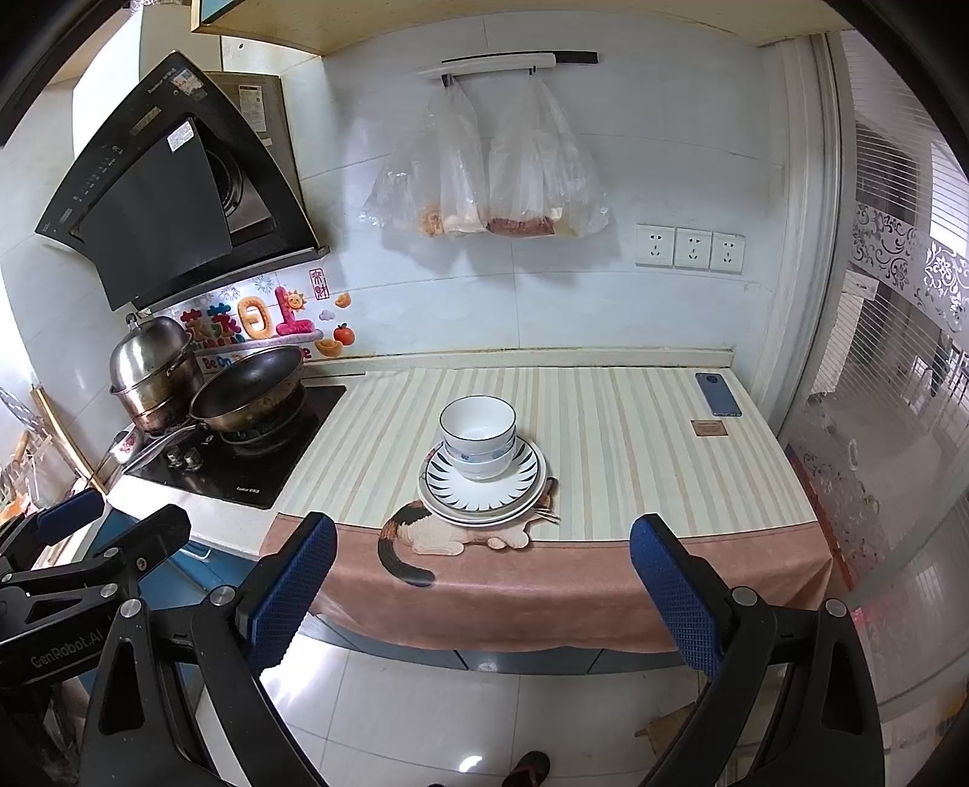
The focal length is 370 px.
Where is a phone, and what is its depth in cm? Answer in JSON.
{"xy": [721, 402], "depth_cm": 68.2}
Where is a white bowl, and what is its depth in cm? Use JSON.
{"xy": [476, 424], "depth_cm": 56.7}
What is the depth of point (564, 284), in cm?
74.6
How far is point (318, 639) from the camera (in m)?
0.962
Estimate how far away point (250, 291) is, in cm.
83.4
